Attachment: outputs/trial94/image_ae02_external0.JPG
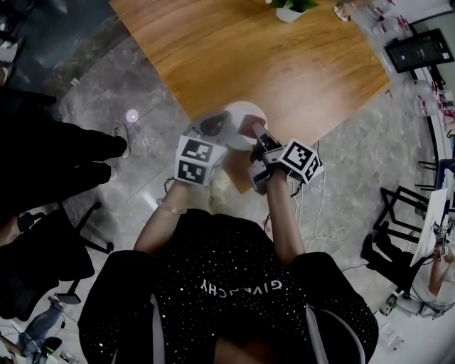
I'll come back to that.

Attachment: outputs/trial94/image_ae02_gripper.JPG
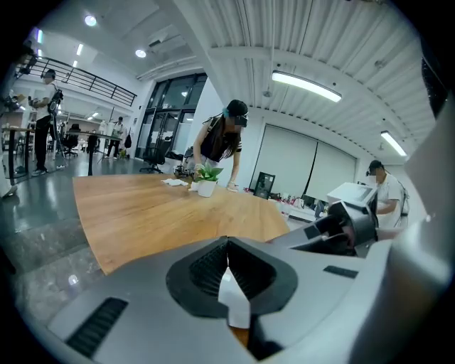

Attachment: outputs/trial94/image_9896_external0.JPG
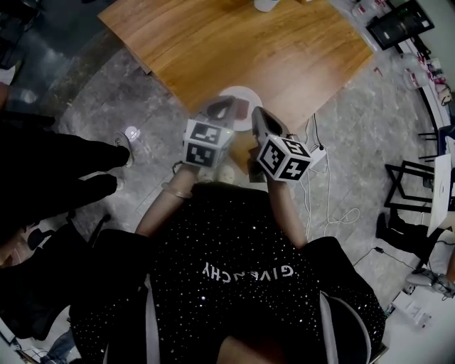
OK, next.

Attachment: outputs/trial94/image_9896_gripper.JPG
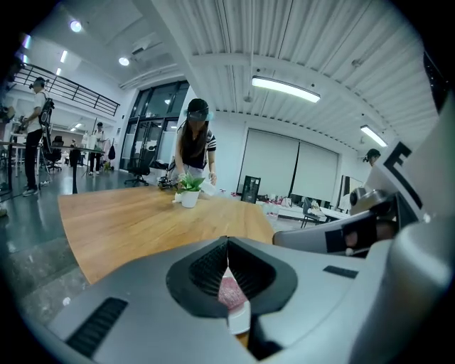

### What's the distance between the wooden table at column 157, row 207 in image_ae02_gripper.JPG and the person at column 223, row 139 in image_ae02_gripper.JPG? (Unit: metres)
Around 0.82 meters.

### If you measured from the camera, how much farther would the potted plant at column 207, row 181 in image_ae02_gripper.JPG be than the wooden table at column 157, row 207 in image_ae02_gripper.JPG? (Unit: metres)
Around 0.22 meters.

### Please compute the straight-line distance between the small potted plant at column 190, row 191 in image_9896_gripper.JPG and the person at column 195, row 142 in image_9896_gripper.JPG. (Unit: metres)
Around 0.57 meters.

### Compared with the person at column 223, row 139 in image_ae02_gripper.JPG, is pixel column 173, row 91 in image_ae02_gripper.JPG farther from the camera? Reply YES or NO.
YES.

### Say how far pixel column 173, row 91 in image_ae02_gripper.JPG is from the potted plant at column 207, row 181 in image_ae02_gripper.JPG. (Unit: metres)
Around 6.51 meters.

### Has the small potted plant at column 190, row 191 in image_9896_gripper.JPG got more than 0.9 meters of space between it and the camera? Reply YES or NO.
NO.

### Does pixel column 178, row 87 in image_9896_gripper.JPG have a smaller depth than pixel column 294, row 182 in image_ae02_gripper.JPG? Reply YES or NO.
NO.

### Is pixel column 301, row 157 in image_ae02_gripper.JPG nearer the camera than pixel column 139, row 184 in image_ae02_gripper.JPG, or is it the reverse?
Pixel column 139, row 184 in image_ae02_gripper.JPG.

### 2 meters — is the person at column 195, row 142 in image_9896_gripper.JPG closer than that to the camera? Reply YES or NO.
YES.

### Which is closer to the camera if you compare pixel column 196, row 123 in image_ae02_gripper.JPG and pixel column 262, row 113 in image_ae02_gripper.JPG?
Pixel column 262, row 113 in image_ae02_gripper.JPG.

